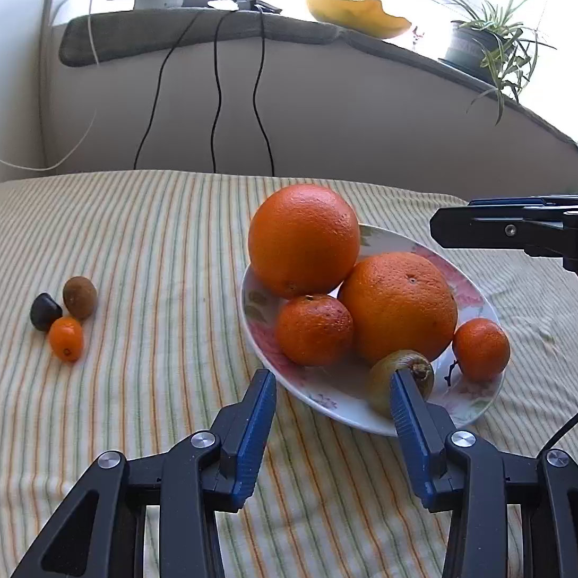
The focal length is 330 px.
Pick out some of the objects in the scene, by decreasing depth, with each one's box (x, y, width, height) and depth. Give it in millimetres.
1. orange fruit: [338, 252, 120, 113]; 165 mm
2. orange fruit: [453, 317, 58, 65]; 164 mm
3. orange fruit: [248, 184, 112, 115]; 162 mm
4. white floral plate: [239, 225, 265, 211]; 159 mm
5. brown nut: [63, 276, 34, 45]; 159 mm
6. orange fruit: [275, 294, 78, 72]; 148 mm
7. small orange tomato: [48, 317, 35, 46]; 137 mm

